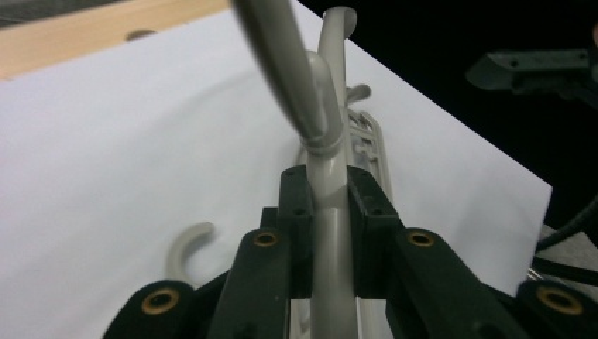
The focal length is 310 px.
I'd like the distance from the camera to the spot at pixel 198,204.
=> About 0.272 m.
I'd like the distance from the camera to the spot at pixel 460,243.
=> About 0.328 m.
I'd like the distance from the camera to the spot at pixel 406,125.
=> About 0.407 m.
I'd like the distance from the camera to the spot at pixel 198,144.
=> About 0.306 m.
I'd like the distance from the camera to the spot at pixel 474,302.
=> About 0.051 m.
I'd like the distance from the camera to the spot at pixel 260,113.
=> About 0.351 m.
